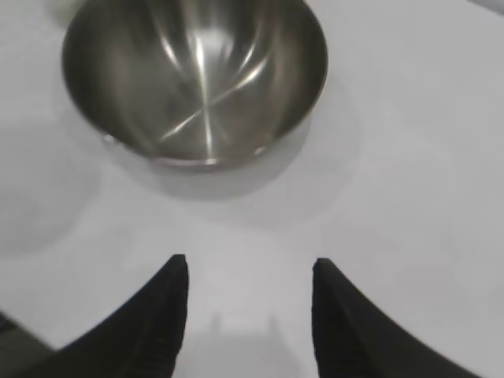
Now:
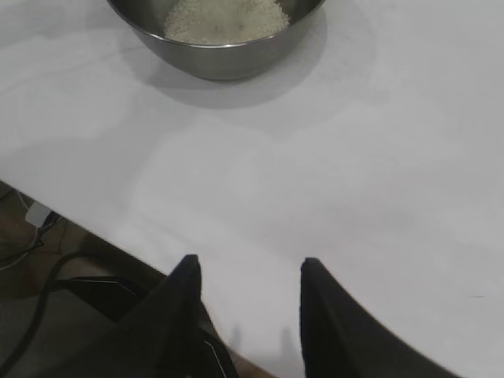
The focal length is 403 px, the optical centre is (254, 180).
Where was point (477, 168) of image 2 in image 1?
[463, 254]
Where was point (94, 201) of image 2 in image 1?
[72, 294]
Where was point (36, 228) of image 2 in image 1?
hidden
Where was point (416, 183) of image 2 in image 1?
[401, 271]
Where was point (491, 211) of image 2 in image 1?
[475, 302]
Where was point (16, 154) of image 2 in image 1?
out of view
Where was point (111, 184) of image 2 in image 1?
[90, 275]
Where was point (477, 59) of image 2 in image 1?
[466, 129]
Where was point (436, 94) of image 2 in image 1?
[423, 169]
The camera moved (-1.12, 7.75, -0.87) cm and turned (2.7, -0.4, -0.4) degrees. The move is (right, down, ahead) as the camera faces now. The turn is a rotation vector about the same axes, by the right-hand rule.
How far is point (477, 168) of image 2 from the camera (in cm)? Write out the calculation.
In image 1: (463, 254)
Lens distortion: small
Without the rotation = (463, 254) rotated by (-2.7, 0.4, 0.4) degrees = (468, 276)
Parallax in y = 276 - 168 = 108 px
Pixels from centre = 276 - 180 = 96 px
Depth = (focal length * move down - pixels from centre * move ahead) / parallax = (403 * 7.75 - 96 * (-0.87)) / 108 = (3123.25 - (-83.52)) / 108 = 3206.77 / 108 = 29.7 cm
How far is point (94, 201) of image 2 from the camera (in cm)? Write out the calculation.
In image 1: (72, 294)
Lens distortion: small
Without the rotation = (72, 294) rotated by (-2.7, 0.4, 0.4) degrees = (72, 313)
Parallax in y = 313 - 201 = 112 px
Pixels from centre = 313 - 180 = 133 px
Depth = (focal length * move down - pixels from centre * move ahead) / parallax = (403 * 7.75 - 133 * (-0.87)) / 112 = (3123.25 - (-115.71)) / 112 = 3238.96 / 112 = 28.9 cm
